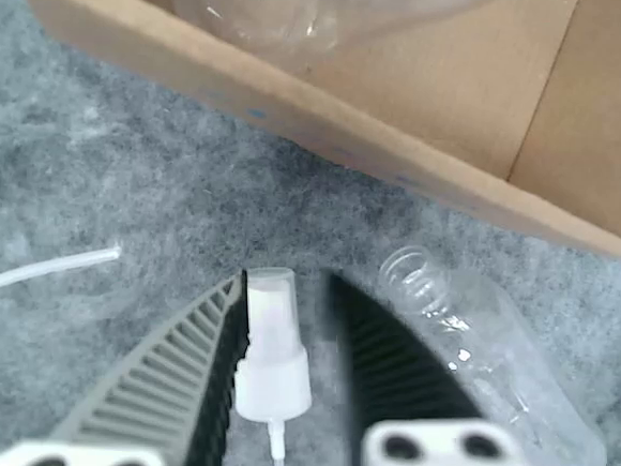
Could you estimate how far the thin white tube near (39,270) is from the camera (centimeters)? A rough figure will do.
12 cm
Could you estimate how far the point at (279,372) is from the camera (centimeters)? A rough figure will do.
13 cm
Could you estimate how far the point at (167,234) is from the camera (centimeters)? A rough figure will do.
12 cm
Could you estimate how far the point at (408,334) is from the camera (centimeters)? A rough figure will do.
11 cm
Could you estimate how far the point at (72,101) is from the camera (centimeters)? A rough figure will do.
11 cm
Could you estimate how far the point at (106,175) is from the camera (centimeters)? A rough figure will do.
11 cm
